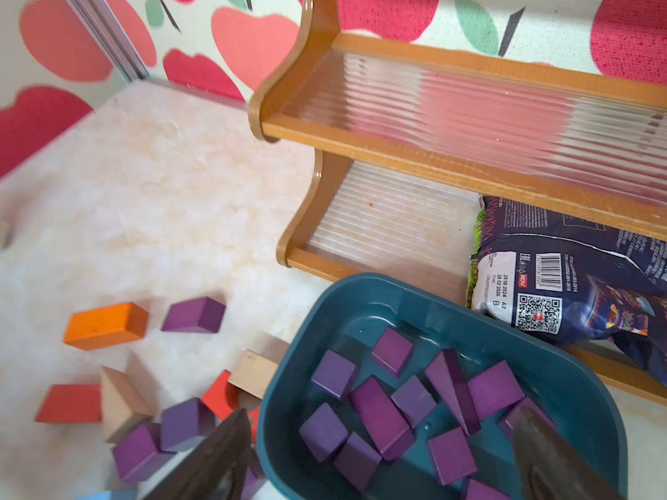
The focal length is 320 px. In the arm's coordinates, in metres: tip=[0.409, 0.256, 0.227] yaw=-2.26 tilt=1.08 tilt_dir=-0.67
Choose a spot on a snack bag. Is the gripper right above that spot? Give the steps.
Snack bag: pixel (585, 277)
Going straight down, the gripper lands at: (390, 463)
Gap right in the picture ≈ 0.162 m
Gap up in the picture ≈ 0.117 m
Picture right, in the arm's axes = (cos(yaw), sin(yaw)) = (cos(-2.26), sin(-2.26)) = (-0.636, -0.772)
Picture up, in the arm's axes = (-sin(yaw), cos(yaw)) = (0.772, -0.636)
Move = gap right * picture right + gap up * picture up = 0.162 * (-0.636, -0.772) + 0.117 * (0.772, -0.636) = (-0.013, -0.199) m
New position = tip + move = (0.409, 0.256) + (-0.013, -0.199) = (0.396, 0.057) m
Distance to move = sqrt((-0.013)^2 + (-0.199)^2) = 0.199 m
Lined up (within 0.02 m)? 0.199 >= 0.02, so no
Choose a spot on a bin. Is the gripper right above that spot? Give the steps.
Bin: pixel (365, 281)
Going straight down, the gripper lands at: (390, 463)
Gap right in the picture ≈ -0.019 m
Gap up in the picture ≈ 0.128 m
Picture right, in the arm's axes = (cos(yaw), sin(yaw)) = (cos(-2.26), sin(-2.26)) = (-0.636, -0.772)
Picture up, in the arm's axes = (-sin(yaw), cos(yaw)) = (0.772, -0.636)
Move = gap right * picture right + gap up * picture up = -0.019 * (-0.636, -0.772) + 0.128 * (0.772, -0.636) = (0.111, -0.067) m
New position = tip + move = (0.409, 0.256) + (0.111, -0.067) = (0.520, 0.189) m
Distance to move = sqrt(0.111^2 + (-0.067)^2) = 0.130 m
Lined up (within 0.02 m)? 0.130 >= 0.02, so no
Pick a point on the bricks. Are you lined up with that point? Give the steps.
Bricks: pixel (494, 389)
Going straight down, the gripper lands at: (390, 463)
Gap right in the picture ≈ 0.089 m
Gap up in the picture ≈ 0.049 m
Picture right, in the arm's axes = (cos(yaw), sin(yaw)) = (cos(-2.26), sin(-2.26)) = (-0.636, -0.772)
Picture up, in the arm's axes = (-sin(yaw), cos(yaw)) = (0.772, -0.636)
Move = gap right * picture right + gap up * picture up = 0.089 * (-0.636, -0.772) + 0.049 * (0.772, -0.636) = (-0.019, -0.100) m
New position = tip + move = (0.409, 0.256) + (-0.019, -0.100) = (0.390, 0.156) m
Distance to move = sqrt((-0.019)^2 + (-0.100)^2) = 0.102 m
Lined up (within 0.02 m)? 0.102 >= 0.02, so no
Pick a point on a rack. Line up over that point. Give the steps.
Rack: pixel (462, 71)
Going straight down, the gripper lands at: (390, 463)
Gap right in the picture ≈ 0.073 m
Gap up in the picture ≈ 0.275 m
Picture right, in the arm's axes = (cos(yaw), sin(yaw)) = (cos(-2.26), sin(-2.26)) = (-0.636, -0.772)
Picture up, in the arm's axes = (-sin(yaw), cos(yaw)) = (0.772, -0.636)
Move = gap right * picture right + gap up * picture up = 0.073 * (-0.636, -0.772) + 0.275 * (0.772, -0.636) = (0.166, -0.231) m
New position = tip + move = (0.409, 0.256) + (0.166, -0.231) = (0.575, 0.025) m
Distance to move = sqrt(0.166^2 + (-0.231)^2) = 0.284 m
Lined up already (within 0.02 m)? 0.284 >= 0.02, so no
